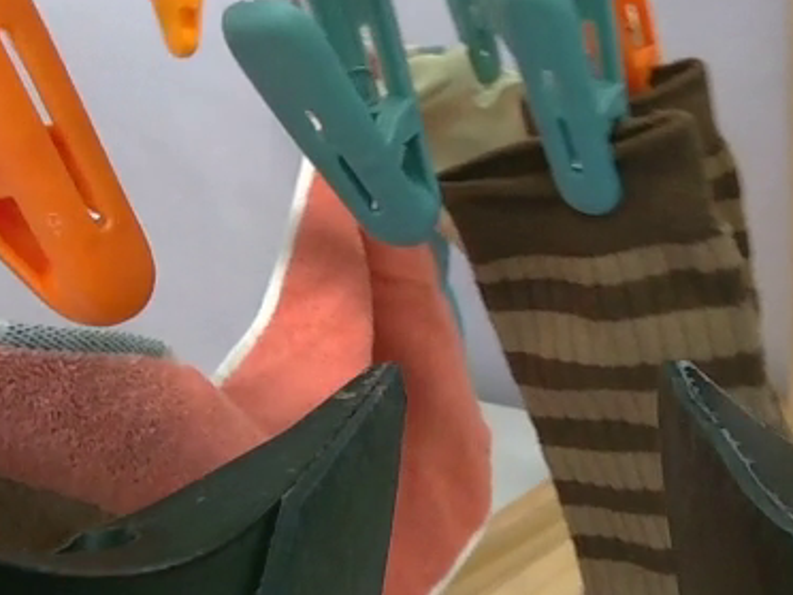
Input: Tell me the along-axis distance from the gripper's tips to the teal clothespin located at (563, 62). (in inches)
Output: roughly 2.5 inches
